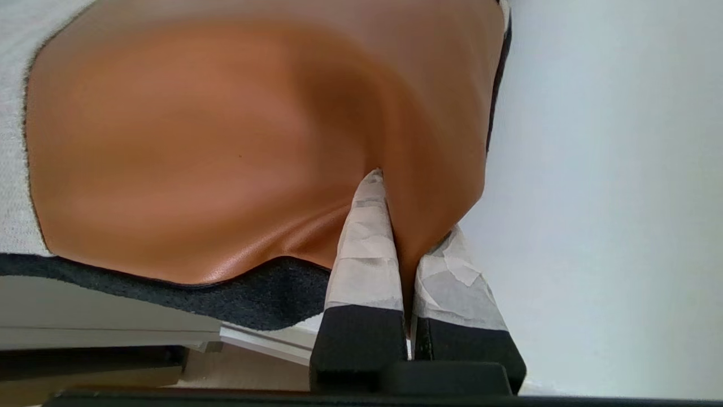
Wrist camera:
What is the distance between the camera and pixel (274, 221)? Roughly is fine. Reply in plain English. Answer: 15 cm or so.
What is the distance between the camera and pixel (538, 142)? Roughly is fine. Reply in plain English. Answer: 24 cm or so.
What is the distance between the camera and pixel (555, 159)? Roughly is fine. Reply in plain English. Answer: 23 cm or so.
